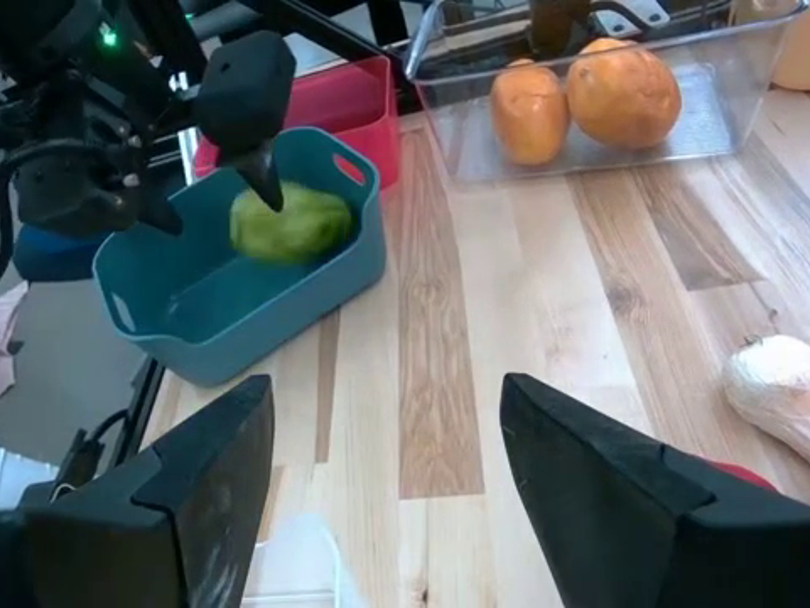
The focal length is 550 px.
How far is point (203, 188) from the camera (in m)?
0.45
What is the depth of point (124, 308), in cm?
40.1
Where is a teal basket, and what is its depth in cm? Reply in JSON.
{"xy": [205, 304], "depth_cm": 46.1}
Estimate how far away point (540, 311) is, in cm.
35.3
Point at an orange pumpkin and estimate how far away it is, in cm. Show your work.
Location: (625, 100)
Edges: (568, 71), (676, 120)
Size in pixels = sqrt((676 - 568)^2 + (120 - 71)^2) = 119 px
Physical size: about 8.3 cm
Depth = focal length * physical size / size in pixels = 550 * 8.3 / 119 = 38.4 cm
